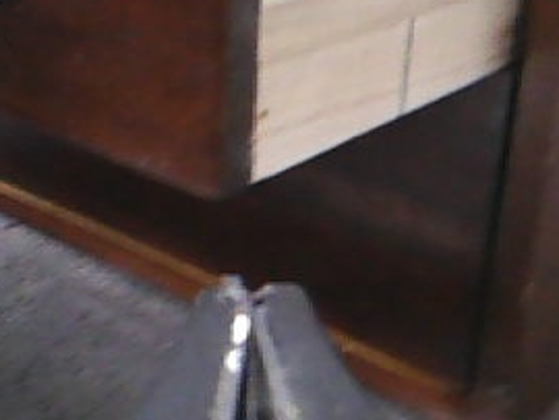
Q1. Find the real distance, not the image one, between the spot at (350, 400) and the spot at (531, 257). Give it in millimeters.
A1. 207 millimeters

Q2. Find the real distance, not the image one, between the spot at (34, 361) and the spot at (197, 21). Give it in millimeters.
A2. 197 millimeters

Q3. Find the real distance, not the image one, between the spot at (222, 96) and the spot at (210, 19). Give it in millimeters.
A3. 14 millimeters

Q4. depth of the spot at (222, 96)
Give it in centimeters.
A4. 18.2 centimeters

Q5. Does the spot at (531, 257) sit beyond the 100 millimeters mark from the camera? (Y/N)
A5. Y

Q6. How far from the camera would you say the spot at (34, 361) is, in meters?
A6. 0.344 meters

